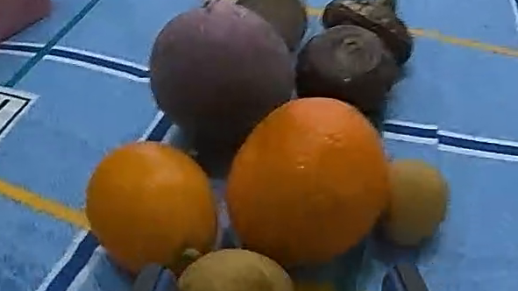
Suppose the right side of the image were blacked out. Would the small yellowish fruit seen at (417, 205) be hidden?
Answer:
yes
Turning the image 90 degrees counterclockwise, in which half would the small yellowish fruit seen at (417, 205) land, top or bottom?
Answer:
top
